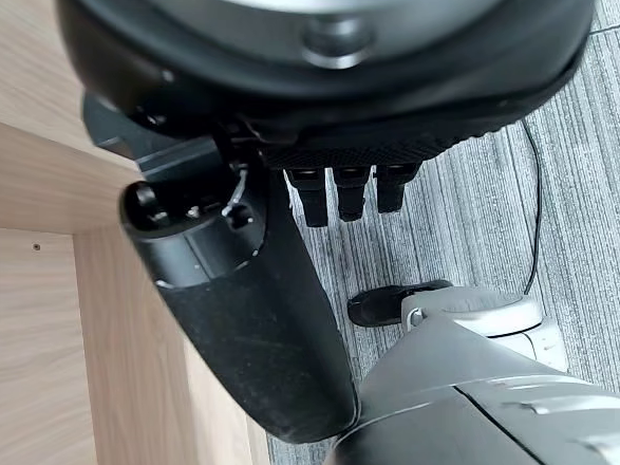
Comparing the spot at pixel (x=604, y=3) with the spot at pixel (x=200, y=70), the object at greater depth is the spot at pixel (x=604, y=3).
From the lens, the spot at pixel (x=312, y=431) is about 9.4 centimetres away.
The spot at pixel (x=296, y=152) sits 7.0 centimetres from the camera.
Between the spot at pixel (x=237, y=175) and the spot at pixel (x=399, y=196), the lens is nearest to the spot at pixel (x=237, y=175).
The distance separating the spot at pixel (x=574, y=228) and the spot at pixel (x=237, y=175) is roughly 62.1 centimetres.
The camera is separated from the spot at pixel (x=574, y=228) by 50.5 centimetres.
